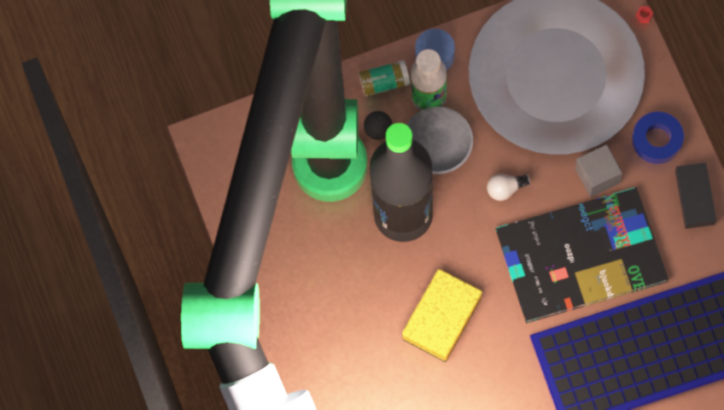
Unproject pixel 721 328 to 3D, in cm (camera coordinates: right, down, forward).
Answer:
(44.9, 15.4, 308.2)

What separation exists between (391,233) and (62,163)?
18.96 inches

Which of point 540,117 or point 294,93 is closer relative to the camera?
point 294,93

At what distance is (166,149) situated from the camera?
3.877 meters

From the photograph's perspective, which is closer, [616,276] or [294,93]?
[294,93]

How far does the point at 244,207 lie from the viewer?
2691 mm

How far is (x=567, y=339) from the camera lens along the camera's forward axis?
3.084 metres

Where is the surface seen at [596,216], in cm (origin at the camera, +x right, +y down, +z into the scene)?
(29.8, 1.5, 313.7)

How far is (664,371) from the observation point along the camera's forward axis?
3.068m

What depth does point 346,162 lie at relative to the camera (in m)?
3.116

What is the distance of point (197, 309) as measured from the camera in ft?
8.860

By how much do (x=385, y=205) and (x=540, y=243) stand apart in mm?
231

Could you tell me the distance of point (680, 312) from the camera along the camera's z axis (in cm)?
309.0

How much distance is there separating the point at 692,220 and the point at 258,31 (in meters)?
1.042

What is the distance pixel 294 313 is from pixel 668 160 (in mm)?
518

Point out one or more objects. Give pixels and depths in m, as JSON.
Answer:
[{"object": "keyboard", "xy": [637, 349], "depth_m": 3.077}, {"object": "bowl", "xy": [442, 137], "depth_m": 3.185}]

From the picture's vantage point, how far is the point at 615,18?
321.6 cm
